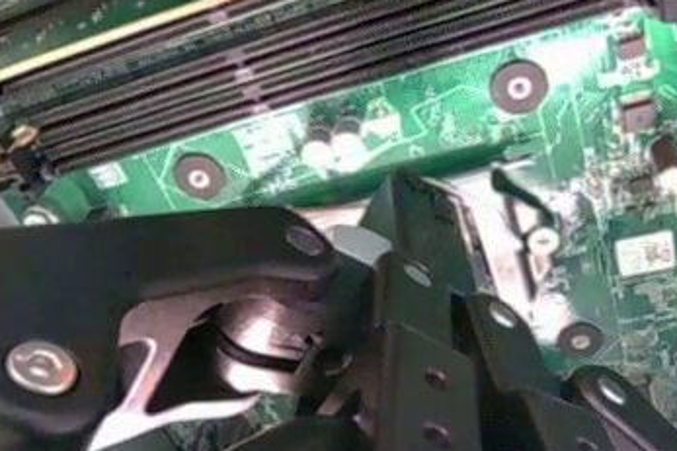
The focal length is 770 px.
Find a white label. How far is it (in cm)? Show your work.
Position in the image: (650, 252)
Opposite edges: (616, 260), (674, 249)
Span in pixels = √((674 - 616)² + (260 - 249)²) = 59 px
Actual span ≈ 1.4 cm
Distance from the camera = focal length × actual span / span in pixels = 770 × 1.4 / 59 = 18.3 cm
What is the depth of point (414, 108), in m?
0.168
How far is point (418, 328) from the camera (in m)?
0.106
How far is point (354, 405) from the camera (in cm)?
9.5
